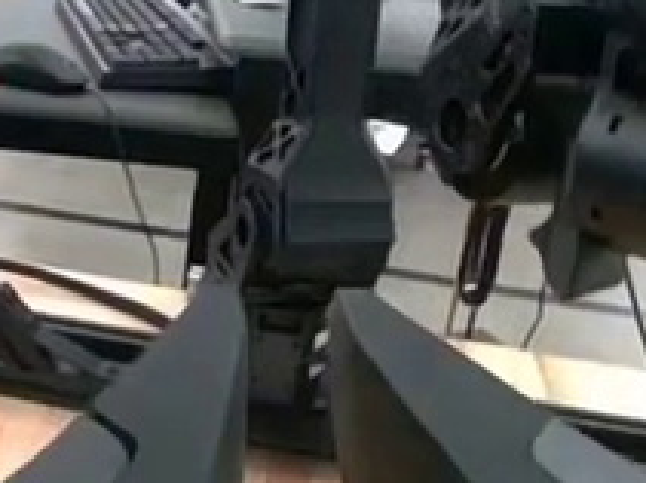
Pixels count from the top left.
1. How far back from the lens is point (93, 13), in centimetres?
It's roughly 117.8 centimetres from the lens.
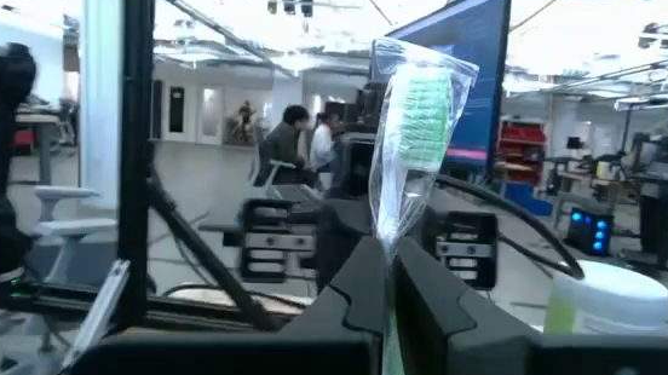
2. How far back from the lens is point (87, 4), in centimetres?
It's roughly 380.0 centimetres from the lens.
